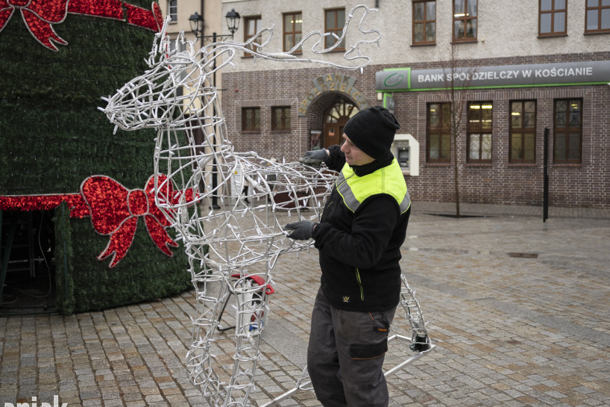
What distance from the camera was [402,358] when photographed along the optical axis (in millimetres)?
5132

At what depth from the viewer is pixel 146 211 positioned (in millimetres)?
6696

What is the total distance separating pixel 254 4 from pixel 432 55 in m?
6.97

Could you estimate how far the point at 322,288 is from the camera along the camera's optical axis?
320 cm

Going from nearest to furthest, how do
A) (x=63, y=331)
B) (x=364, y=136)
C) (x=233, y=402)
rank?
(x=364, y=136), (x=233, y=402), (x=63, y=331)

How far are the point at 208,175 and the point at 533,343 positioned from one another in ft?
11.6

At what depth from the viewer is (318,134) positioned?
21257 mm

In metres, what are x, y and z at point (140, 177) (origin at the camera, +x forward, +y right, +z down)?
(6.68, -1.88, -0.30)

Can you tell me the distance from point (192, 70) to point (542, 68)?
16.9m

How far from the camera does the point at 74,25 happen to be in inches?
248

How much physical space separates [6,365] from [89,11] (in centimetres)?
375

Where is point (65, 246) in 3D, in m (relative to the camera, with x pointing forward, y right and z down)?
(6.15, -2.51, 0.44)

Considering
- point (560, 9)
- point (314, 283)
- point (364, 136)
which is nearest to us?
point (364, 136)

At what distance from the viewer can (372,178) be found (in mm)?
2884

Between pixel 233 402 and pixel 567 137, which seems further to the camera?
pixel 567 137

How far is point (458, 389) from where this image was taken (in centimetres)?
444

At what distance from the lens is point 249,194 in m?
3.60

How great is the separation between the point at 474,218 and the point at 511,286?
841 centimetres

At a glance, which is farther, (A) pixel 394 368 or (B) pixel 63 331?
(B) pixel 63 331

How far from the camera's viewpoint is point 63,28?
6.25 m

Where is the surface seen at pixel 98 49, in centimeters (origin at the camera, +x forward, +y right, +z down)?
(644, -229, -171)

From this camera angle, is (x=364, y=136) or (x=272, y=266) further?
(x=272, y=266)

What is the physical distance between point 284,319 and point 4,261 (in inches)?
121
